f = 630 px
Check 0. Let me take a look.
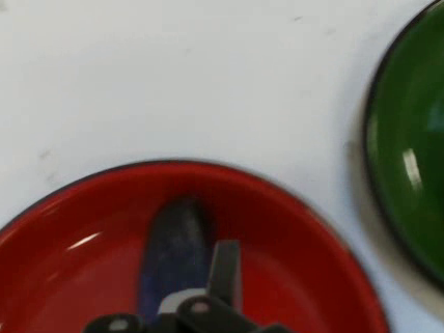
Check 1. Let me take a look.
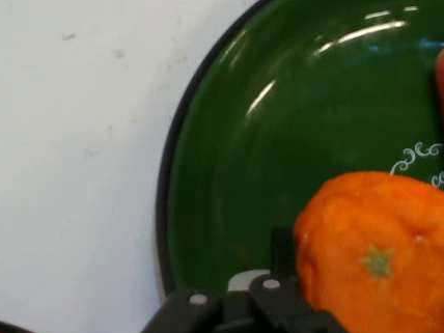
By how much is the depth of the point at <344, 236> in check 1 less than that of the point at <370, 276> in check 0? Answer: 156mm
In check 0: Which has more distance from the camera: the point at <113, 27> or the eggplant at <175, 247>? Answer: the point at <113, 27>
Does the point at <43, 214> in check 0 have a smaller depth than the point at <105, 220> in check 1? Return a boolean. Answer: false
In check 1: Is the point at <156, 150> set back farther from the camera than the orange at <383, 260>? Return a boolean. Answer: true
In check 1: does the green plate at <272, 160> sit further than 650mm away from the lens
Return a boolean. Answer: false
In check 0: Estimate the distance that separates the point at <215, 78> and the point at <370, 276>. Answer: 167mm
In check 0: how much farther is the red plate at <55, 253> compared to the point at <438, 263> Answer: 50mm
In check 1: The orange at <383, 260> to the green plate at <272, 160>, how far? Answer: 113mm
